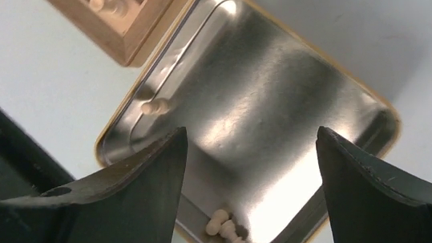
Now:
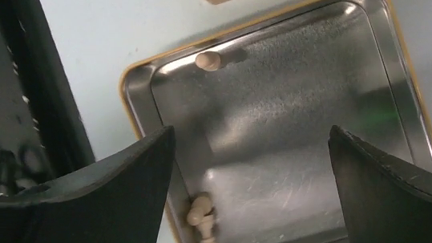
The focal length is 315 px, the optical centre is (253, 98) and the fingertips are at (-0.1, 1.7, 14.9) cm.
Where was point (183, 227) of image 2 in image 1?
[208, 241]
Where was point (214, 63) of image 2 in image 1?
[161, 106]
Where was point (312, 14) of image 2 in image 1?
[206, 26]
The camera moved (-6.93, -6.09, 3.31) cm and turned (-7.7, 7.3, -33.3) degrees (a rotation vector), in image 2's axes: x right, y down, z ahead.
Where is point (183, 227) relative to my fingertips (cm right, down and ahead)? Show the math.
In image 1: (208, 241)
Lens distortion: small
Without the rotation = (208, 241) rotated by (7.7, -7.3, 33.3) degrees = (111, 141)
Shift in y = 141 - 227 = -86 px
Pixels from centre = 141 - 98 = 43 px
Depth = (focal length * move down - pixels from centre * move ahead) / shift = (315 * (-6.09) - 43 * 3.31) / (-86) = (-1918.35 - 142.33) / (-86) = -2060.68 / (-86) = 24.0 cm
Right of the camera = (x - centre x) * depth / focal length = (183 - 253) * 24.0 / 315 = -5.3 cm
Down from the camera = (y - centre y) * depth / focal length = (227 - 98) * 24.0 / 315 = 9.8 cm
Offset = (right, down, depth) - fingertips = (-5.3, 9.8, 24.0) - (-0.1, 1.7, 14.9) = (-5.2, 8.1, 9.1) cm
Would closing now pinch that exact spot? no
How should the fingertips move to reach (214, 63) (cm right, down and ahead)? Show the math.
In image 1: (161, 106)
Lens distortion: small
Without the rotation = (161, 106) rotated by (7.7, -7.3, 33.3) degrees = (140, -2)
Shift in x = 140 - 214 = -74 px
Pixels from centre = 140 - 253 = -113 px
Depth = (focal length * move right - pixels from centre * move ahead) / shift = (315 * (-6.93) - (-113) * 3.31) / (-74) = (-2182.95 - (-374.03)) / (-74) = -1808.92 / (-74) = 24.4 cm
Right of the camera = (x - centre x) * depth / focal length = (214 - 253) * 24.4 / 315 = -3.0 cm
Down from the camera = (y - centre y) * depth / focal length = (63 - 98) * 24.4 / 315 = -2.7 cm
Offset = (right, down, depth) - fingertips = (-3.0, -2.7, 24.4) - (-0.1, 1.7, 14.9) = (-2.9, -4.4, 9.5) cm
Would closing now pinch that exact spot? no
